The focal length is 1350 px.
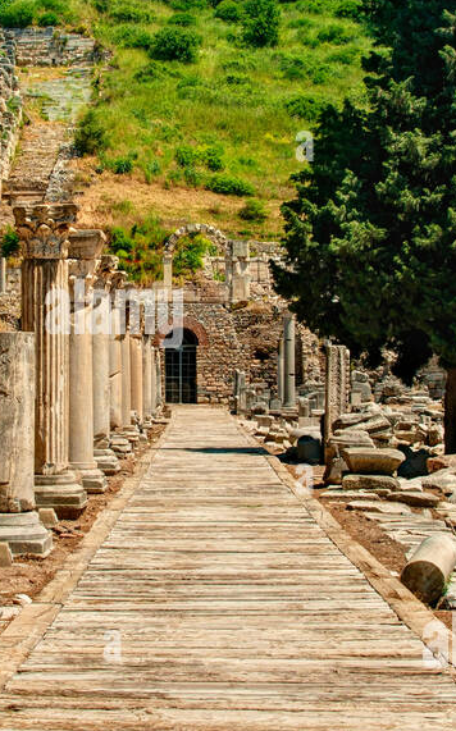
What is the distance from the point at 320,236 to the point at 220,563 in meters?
13.8

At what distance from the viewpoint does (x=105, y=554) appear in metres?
10.8

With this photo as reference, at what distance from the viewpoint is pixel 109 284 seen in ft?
77.9

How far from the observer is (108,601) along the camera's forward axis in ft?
28.5

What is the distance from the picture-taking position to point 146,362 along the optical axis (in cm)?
3501

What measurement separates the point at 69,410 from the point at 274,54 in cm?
6686

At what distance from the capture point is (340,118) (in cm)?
2534

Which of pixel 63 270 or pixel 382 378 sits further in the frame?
pixel 382 378

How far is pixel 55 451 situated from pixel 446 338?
10229 millimetres

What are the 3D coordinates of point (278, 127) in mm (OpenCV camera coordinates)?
(2457, -11748, 67017)

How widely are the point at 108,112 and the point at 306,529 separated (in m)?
52.8

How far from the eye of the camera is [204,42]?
257ft

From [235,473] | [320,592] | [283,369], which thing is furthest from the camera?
[283,369]

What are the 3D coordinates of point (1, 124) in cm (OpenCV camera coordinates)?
(-918, -980, 5432)

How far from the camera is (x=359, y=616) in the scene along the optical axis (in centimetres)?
826

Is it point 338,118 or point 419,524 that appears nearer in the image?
point 419,524

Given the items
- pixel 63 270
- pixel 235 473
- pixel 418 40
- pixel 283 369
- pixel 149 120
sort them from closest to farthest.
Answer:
1. pixel 63 270
2. pixel 235 473
3. pixel 418 40
4. pixel 283 369
5. pixel 149 120

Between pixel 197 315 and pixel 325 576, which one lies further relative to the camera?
pixel 197 315

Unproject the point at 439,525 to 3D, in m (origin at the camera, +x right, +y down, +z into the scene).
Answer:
(2.30, 1.75, 14.98)

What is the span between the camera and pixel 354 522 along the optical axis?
14.3m

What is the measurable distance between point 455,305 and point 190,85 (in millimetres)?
50650

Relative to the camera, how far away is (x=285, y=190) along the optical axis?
60222 millimetres

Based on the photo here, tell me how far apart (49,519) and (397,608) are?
4932 millimetres
